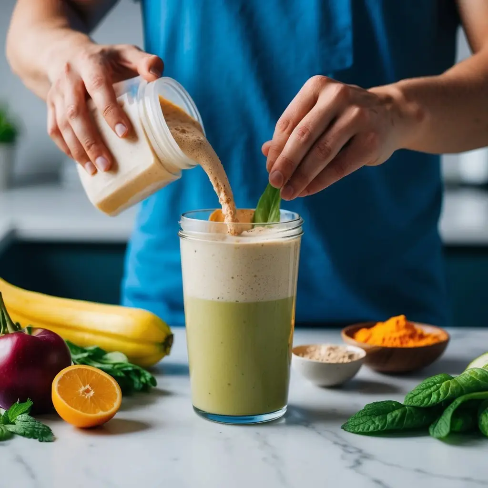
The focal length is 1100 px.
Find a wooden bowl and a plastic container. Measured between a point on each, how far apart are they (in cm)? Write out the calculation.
Wooden bowl: pixel (398, 354), depth ≈ 105.5 cm
Plastic container: pixel (139, 147), depth ≈ 98.2 cm
Difference across the image ≈ 30.8 cm
Depth difference = 105.5 − 98.2 = 7.3 cm
Straight-line distance = √(difference across the image² + depth difference²) = √(30.8² + 7.3²) = 31.7 cm
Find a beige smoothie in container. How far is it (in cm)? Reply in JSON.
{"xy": [239, 316], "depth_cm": 94.3}
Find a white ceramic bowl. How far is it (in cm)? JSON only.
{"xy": [326, 368], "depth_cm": 102.5}
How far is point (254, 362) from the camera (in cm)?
95.8
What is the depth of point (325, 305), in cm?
125.6
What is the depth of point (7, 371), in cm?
94.6
